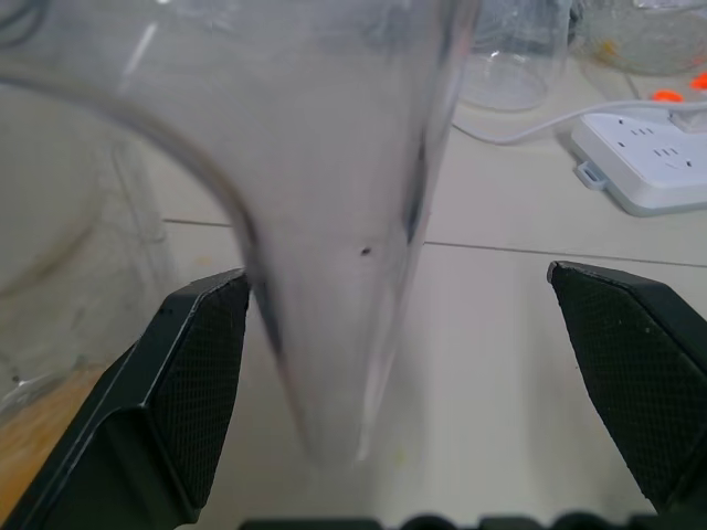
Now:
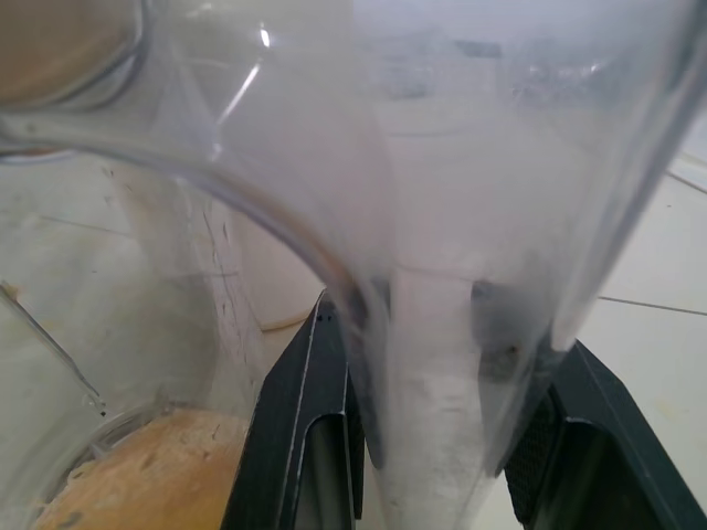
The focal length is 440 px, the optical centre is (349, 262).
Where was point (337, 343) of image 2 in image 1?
on the gripper
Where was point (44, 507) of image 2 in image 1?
out of view
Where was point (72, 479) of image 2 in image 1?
out of view
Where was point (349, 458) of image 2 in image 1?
on the gripper
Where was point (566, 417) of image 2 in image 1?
on the gripper
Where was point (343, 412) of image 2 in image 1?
on the gripper
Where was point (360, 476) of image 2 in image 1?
on the gripper
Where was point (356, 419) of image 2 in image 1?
on the gripper
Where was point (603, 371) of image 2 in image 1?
on the gripper
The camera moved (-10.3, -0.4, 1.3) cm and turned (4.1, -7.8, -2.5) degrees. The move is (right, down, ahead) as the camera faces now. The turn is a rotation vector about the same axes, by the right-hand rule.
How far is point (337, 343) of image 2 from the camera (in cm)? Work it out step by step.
Match in image 1: it moves with the camera, so can't triangulate
Depth by eye ≈ 7.1 cm
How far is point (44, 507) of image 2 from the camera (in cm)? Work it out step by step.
Match in image 1: out of view, so can't triangulate
Depth by eye ≈ 11.2 cm
